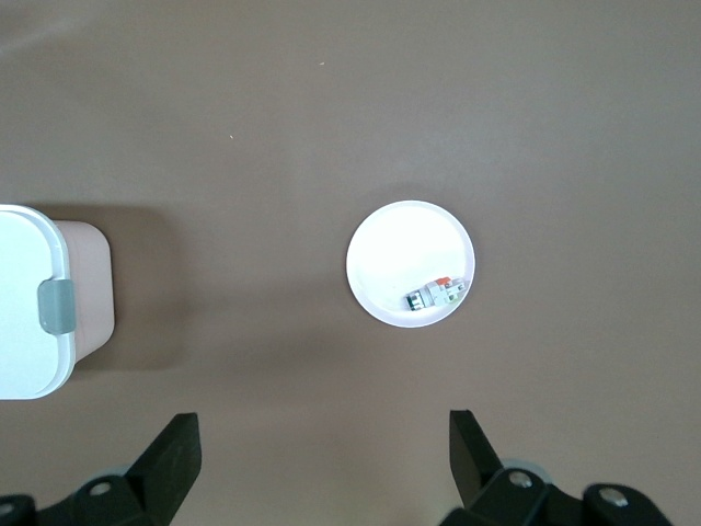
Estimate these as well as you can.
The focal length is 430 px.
(1) Estimate the true distance between the point at (385, 42) and the point at (34, 76).
1. 519 millimeters 2. 244 millimeters 3. 115 millimeters 4. 54 millimeters
Solution: 1
(2) In this picture, how far from the camera is the point at (385, 42)?
1. 886 millimeters 2. 596 millimeters 3. 1961 millimeters 4. 1318 millimeters
Solution: 2
(3) Out of the point at (34, 76) and the point at (27, 295), which one is the farther away?
1. the point at (27, 295) 2. the point at (34, 76)
Solution: 2
